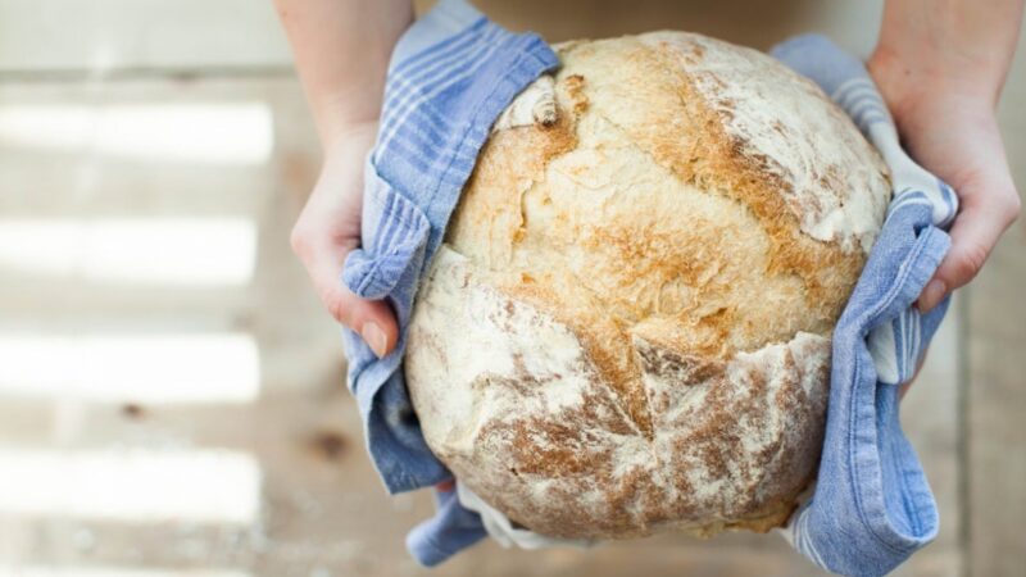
<question>Estimate how far the surface at 717,396 lies from the round loaf of bread seen at 648,290 in the physical scene. Answer in millimeters.</question>
<answer>about 61 mm</answer>
<question>Estimate depth: the surface at 698,436. Answer in millimeters.</question>
<answer>about 794 mm</answer>
<question>Between the surface at 698,436 and the surface at 747,234, how far is it? Answer in millimeters.</question>
<answer>about 102 mm</answer>
<question>does the camera sit more than 2000 mm from the round loaf of bread seen at 648,290</question>
<answer>no</answer>
<question>Estimate how far from the lens the surface at 586,382 is. Answer in millimeters.</question>
<answer>about 790 mm</answer>
<question>Tell me the distance from the camera to the surface at 747,234. Answer in millimeters.</question>
<answer>about 794 mm</answer>
<question>For this image, determine the depth of the surface at 717,396. Answer in millimeters.</question>
<answer>about 787 mm</answer>
